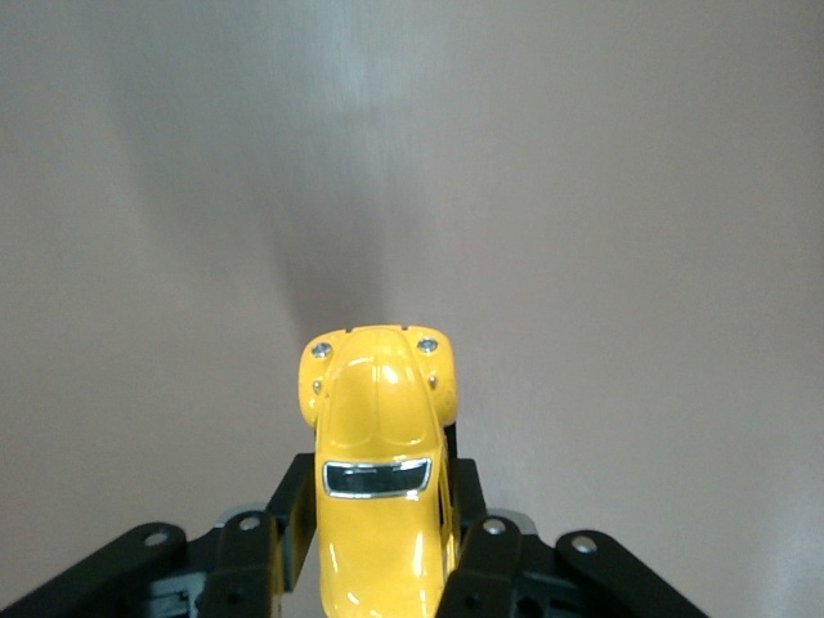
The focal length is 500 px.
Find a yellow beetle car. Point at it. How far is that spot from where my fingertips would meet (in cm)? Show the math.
Where the fingertips would meet: pixel (384, 503), depth ≈ 16.4 cm
Yellow beetle car: pixel (376, 385), depth ≈ 14.3 cm
Ahead = object depth - fingertip depth = 14.3 - 16.4 = -2.1 cm
Right of the fingertips ≈ -0.1 cm
Down from the fingertips ≈ -4.2 cm
Straight-line distance = √(ahead² + right² + down²) = √((-2.1)² + (-0.1)² + (-4.2)²) = 4.7 cm
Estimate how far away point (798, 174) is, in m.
0.282
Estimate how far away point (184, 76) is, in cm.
25.4
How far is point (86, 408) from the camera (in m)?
0.265
